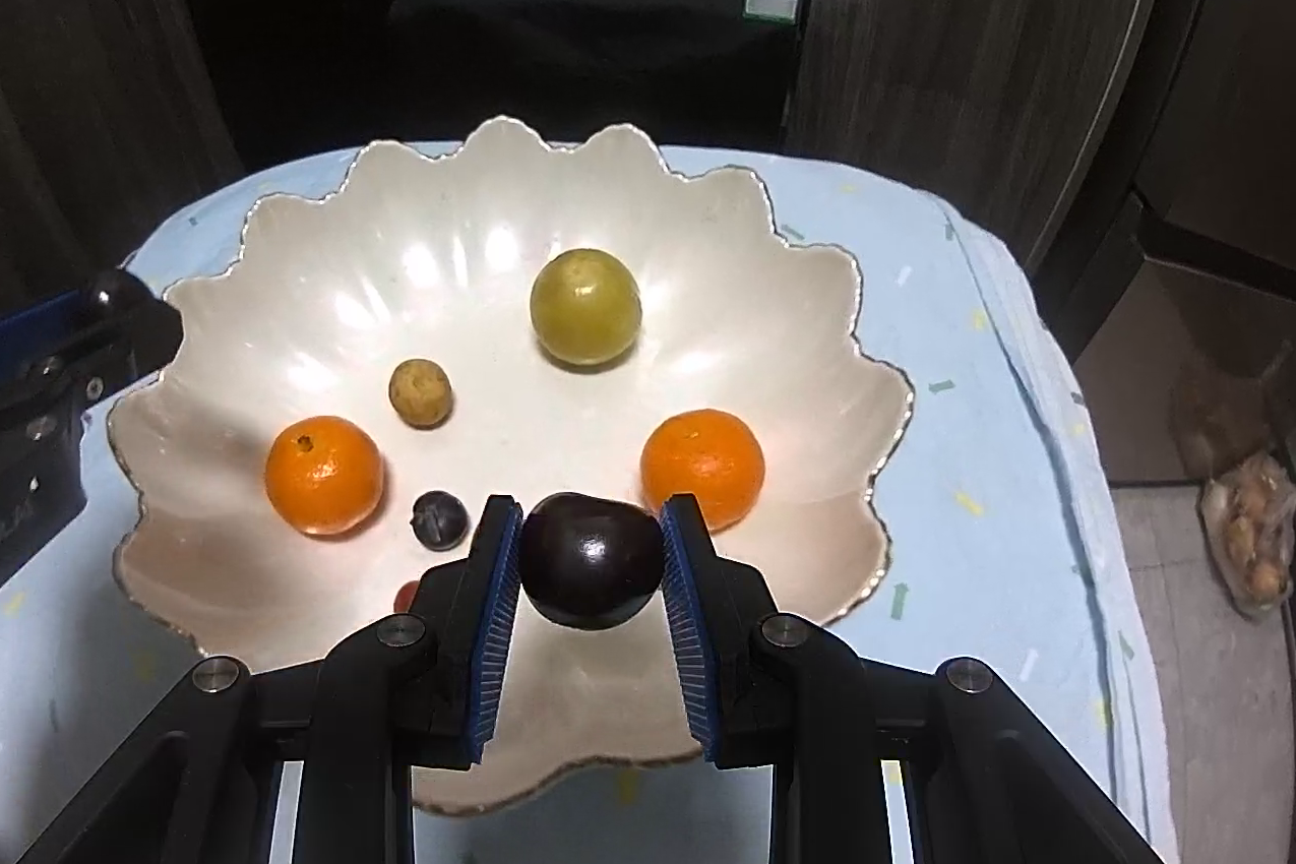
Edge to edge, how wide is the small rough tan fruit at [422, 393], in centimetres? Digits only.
2.7
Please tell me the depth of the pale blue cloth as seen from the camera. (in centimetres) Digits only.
24.3
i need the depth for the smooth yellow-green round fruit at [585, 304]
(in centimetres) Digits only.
24.6
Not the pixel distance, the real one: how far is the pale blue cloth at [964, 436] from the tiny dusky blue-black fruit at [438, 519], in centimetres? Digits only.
22.5
